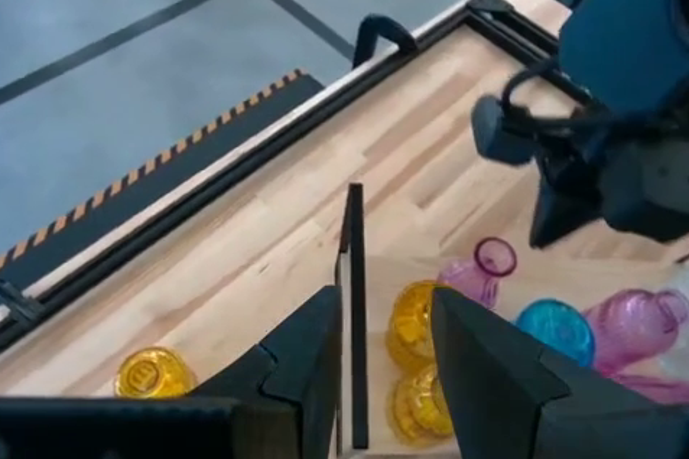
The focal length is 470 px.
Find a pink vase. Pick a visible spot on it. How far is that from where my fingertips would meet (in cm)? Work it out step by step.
Where the fingertips would meet: at (394, 308), depth ≈ 11.0 cm
Pink vase: at (634, 321), depth ≈ 41.2 cm
Ahead = object depth - fingertip depth = 41.2 - 11.0 = 30.2 cm
Right of the fingertips ≈ 24.2 cm
Down from the fingertips ≈ 6.5 cm
Distance = √(ahead² + right² + down²) = √(30.2² + 24.2² + 6.5²) = 39.2 cm
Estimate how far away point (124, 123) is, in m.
1.666
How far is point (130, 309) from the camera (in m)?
0.498
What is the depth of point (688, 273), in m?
0.457
